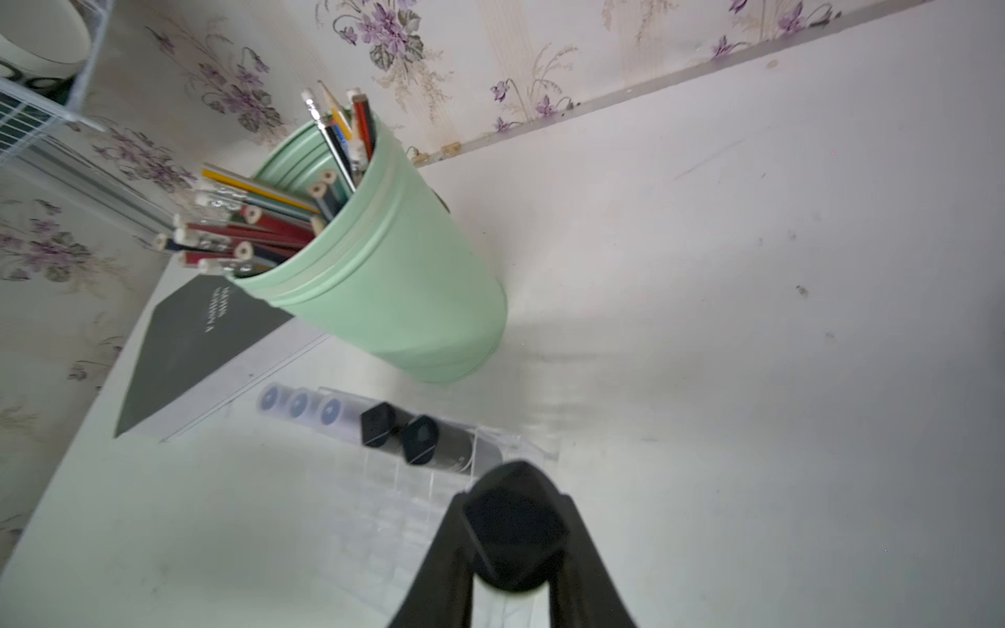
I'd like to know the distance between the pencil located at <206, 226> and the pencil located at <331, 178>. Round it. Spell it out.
Eight centimetres.
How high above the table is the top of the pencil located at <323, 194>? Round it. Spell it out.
Seventeen centimetres.
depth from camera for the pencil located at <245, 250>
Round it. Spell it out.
Fourteen centimetres.
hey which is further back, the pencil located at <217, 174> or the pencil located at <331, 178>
The pencil located at <217, 174>.
